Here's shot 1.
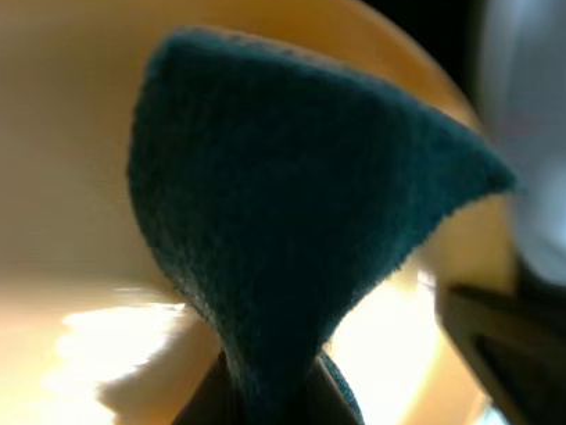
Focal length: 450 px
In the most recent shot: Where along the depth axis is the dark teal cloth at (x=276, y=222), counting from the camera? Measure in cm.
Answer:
8.5
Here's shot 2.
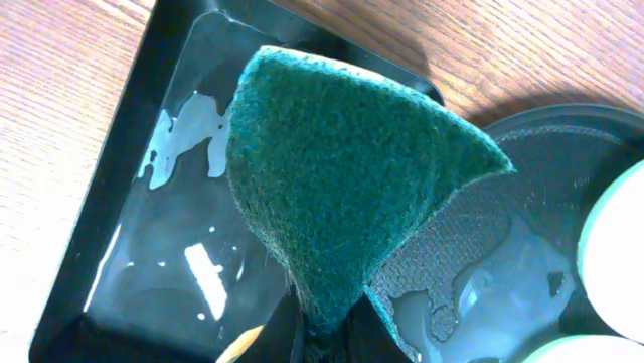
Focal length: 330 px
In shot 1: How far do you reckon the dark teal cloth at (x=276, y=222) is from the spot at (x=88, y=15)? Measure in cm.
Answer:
5.6
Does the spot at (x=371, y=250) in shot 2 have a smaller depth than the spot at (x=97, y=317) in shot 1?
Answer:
yes
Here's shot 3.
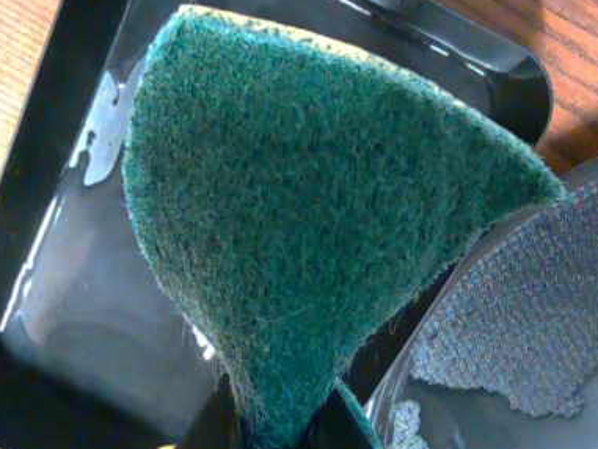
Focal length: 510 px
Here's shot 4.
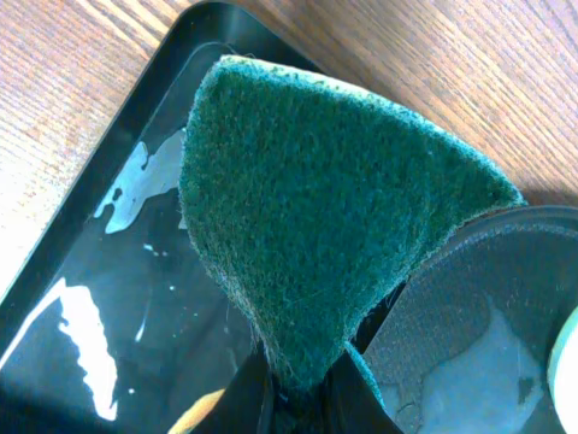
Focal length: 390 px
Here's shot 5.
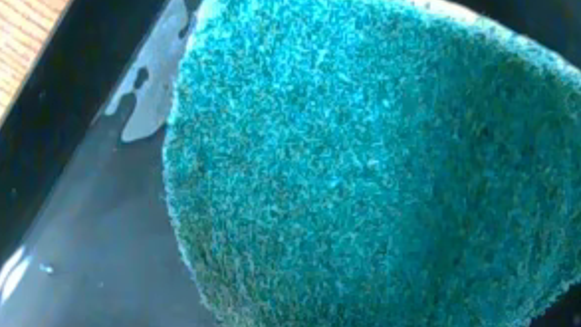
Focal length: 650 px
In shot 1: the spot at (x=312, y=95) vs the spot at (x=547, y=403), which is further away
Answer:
spot at (x=547, y=403)
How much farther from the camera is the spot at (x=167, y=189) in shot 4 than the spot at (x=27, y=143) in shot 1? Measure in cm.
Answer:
14.0
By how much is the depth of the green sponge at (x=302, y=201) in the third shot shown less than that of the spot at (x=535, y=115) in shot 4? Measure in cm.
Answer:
22.2
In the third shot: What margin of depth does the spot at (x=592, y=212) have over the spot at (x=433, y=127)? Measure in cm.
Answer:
16.8
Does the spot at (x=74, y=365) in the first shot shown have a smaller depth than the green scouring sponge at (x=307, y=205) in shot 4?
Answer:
no
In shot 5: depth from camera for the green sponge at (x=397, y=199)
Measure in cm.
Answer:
6.8
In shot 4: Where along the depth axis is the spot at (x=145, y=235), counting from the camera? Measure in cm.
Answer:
23.7
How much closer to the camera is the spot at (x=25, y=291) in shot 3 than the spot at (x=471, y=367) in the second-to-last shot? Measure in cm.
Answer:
4.7
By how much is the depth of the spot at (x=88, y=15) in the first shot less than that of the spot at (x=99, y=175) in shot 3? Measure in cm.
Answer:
15.9
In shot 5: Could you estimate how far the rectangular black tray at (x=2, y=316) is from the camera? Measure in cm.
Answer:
24.5
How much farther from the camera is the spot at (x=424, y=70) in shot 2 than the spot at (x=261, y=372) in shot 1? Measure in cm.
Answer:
17.5
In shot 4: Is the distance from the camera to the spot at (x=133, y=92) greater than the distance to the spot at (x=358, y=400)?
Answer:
yes
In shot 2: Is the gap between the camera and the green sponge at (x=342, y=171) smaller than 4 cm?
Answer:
no
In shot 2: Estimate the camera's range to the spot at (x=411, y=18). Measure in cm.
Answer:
24.3
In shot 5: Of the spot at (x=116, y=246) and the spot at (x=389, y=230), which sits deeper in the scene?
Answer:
spot at (x=116, y=246)
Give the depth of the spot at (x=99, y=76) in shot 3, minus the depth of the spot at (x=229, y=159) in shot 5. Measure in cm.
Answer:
16.0
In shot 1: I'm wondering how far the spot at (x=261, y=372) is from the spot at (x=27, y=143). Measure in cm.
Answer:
7.0
